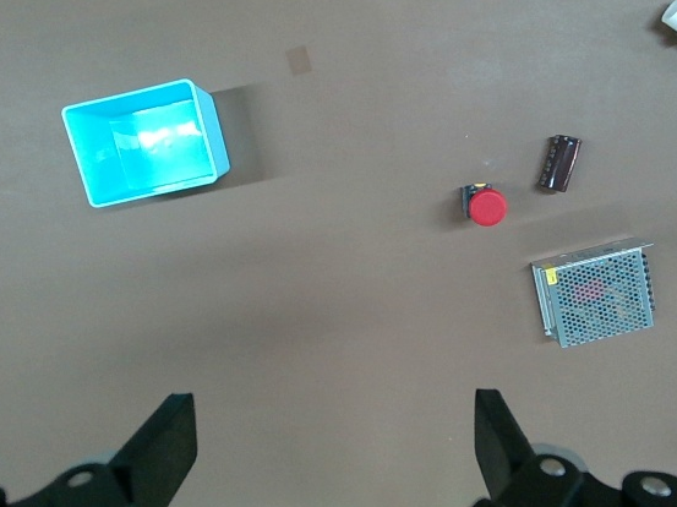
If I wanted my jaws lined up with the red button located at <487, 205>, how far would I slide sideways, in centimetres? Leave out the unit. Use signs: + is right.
13.4
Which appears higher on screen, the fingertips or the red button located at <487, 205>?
the red button located at <487, 205>
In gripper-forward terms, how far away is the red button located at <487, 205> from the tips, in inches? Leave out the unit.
13.1
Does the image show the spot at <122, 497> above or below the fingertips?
below
